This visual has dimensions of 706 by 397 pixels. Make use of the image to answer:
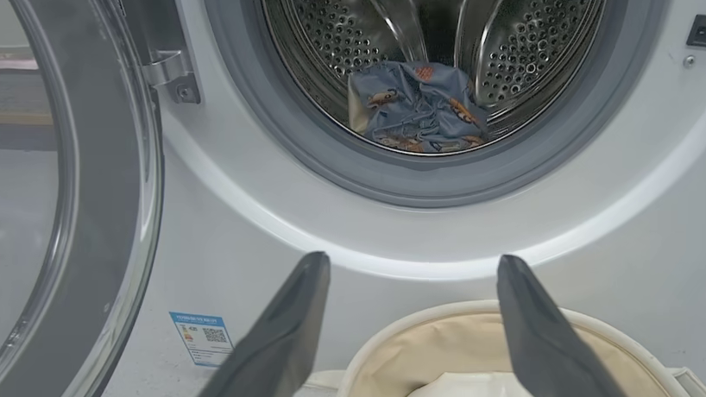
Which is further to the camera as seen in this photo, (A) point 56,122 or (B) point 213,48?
(B) point 213,48

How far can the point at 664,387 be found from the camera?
0.325m

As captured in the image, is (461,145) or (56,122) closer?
(56,122)

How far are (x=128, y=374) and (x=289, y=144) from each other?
0.496m

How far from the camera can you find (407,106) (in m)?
0.492

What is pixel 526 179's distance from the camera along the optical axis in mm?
363

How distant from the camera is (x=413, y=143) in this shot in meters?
0.486

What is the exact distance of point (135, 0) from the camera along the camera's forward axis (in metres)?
0.325

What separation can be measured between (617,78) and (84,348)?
1.264ft

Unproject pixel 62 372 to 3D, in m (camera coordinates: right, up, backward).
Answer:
(-0.150, -0.091, -0.240)

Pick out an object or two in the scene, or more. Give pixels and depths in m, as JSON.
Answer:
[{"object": "open door", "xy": [7, 247], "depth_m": 0.267}]

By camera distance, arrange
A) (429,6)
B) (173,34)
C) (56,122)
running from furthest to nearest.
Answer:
(429,6), (173,34), (56,122)

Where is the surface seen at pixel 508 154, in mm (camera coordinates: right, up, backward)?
(140, 40, -370)

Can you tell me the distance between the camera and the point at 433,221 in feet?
1.366

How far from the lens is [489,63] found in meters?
0.653

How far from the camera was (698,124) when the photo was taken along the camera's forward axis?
0.970ft

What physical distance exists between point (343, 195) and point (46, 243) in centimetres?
22.4

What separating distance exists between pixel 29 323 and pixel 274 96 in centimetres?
22.5
